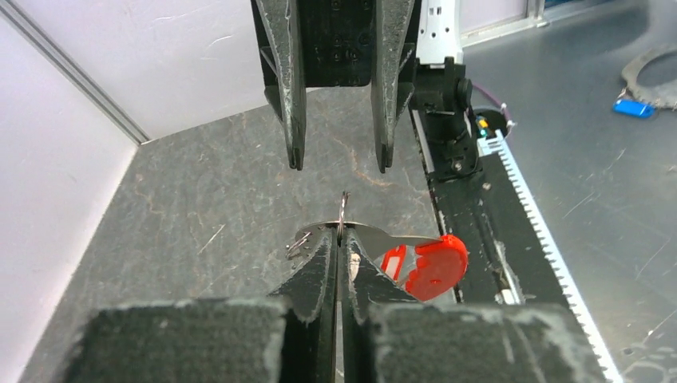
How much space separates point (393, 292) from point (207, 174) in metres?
0.73

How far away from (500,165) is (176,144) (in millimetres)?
744

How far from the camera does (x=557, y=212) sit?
45.1cm

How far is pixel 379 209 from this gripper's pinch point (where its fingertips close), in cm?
40.0

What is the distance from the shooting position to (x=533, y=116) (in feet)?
1.85

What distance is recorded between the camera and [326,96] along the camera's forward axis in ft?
2.58

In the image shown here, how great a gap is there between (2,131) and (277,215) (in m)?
0.55

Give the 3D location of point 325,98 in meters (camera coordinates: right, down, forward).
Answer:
(-0.043, -0.215, 0.785)

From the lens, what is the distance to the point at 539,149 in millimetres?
521

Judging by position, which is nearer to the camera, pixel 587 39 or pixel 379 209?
pixel 379 209

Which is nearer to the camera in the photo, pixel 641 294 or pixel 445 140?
pixel 641 294

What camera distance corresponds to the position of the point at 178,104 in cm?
88.4

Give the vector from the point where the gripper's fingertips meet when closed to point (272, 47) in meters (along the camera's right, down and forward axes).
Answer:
(-0.027, -0.078, -0.008)

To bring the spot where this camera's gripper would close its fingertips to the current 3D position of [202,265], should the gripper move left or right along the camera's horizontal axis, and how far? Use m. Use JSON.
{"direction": "left", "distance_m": 0.240}

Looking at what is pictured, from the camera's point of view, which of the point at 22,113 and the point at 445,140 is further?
the point at 22,113

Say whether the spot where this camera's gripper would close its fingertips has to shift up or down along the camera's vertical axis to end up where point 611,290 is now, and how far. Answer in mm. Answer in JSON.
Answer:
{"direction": "down", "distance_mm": 90}

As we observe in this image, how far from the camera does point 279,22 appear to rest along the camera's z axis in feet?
0.46

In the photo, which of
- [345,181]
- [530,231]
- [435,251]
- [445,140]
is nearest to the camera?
[435,251]

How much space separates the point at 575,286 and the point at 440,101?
28.4 cm

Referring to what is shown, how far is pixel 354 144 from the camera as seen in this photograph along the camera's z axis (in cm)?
65.8

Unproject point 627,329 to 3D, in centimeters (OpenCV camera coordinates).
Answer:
(29.1, 14.0, 35.2)

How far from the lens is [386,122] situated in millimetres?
135

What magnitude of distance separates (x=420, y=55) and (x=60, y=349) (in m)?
0.74

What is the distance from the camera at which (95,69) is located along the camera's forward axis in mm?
801

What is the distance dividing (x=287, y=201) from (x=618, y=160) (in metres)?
0.50

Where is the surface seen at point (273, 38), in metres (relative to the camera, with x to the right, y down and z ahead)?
(-0.029, -0.063, 0.141)

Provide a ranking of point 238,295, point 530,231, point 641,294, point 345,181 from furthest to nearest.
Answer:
point 345,181 > point 238,295 > point 530,231 > point 641,294
